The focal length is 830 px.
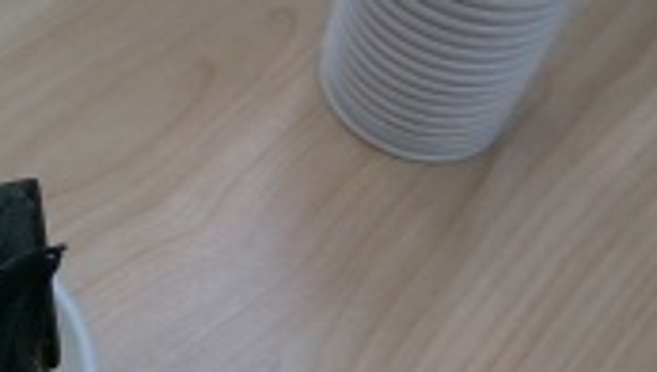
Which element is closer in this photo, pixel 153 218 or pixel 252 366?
pixel 252 366

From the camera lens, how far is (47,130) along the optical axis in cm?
27.1

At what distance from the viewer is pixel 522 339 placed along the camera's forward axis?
0.26m

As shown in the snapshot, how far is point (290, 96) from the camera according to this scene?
0.30 m

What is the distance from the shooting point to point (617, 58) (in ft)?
1.10

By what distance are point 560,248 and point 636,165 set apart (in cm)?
5.3

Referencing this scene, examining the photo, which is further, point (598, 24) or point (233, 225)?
point (598, 24)

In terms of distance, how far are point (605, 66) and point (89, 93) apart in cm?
20.0

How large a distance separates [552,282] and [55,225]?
15.9cm

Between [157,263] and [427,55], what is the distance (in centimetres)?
10.3

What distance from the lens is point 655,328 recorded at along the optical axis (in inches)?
10.52

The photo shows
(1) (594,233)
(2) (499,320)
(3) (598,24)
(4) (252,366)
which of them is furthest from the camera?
(3) (598,24)

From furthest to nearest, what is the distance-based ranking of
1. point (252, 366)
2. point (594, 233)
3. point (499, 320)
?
point (594, 233) → point (499, 320) → point (252, 366)

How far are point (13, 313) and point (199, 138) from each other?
0.669 feet

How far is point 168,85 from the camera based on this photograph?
29.0 cm

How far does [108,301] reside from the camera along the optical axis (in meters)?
0.24

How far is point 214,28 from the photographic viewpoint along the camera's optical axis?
30.8 centimetres

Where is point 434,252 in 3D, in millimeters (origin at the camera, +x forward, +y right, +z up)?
(269, 35, -22)

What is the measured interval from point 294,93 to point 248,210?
53 millimetres

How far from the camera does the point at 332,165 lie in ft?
0.93

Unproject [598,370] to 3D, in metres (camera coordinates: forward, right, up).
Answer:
(0.255, 0.085, -0.058)

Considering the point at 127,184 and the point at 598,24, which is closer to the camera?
the point at 127,184

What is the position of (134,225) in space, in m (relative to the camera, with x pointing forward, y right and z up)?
(0.257, -0.060, -0.012)
